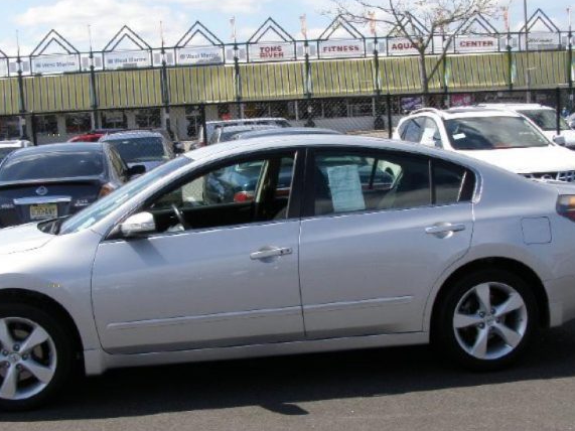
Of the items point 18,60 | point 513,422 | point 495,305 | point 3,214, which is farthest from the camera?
point 18,60

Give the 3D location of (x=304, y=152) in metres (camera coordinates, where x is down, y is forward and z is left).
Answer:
(-0.41, 5.61, -0.11)

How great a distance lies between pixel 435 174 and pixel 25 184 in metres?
5.06

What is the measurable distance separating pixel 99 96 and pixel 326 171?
4249cm

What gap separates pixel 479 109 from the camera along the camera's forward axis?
42.0ft

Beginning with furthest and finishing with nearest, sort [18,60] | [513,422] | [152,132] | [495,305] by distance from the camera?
[18,60], [152,132], [495,305], [513,422]

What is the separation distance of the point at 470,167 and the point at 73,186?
15.9 ft

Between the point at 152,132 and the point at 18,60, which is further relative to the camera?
the point at 18,60

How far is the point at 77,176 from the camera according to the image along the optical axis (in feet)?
31.7

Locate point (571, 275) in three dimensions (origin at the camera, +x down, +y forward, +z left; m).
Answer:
(0.39, 5.68, -1.84)

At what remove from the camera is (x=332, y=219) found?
544cm

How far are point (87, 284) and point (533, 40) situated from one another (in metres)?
46.8

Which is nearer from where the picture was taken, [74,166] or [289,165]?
[289,165]

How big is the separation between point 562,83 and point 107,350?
4591 centimetres

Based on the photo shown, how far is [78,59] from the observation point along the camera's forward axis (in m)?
46.3

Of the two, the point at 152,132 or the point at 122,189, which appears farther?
the point at 152,132

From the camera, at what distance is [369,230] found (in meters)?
5.42

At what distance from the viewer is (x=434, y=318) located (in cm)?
558

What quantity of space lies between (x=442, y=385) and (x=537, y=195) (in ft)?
4.66

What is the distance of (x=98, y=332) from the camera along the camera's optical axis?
201 inches

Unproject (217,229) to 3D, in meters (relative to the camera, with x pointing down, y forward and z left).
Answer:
(0.08, 5.31, 0.43)

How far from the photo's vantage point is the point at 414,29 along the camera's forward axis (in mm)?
25561

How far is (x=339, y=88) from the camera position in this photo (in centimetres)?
4655
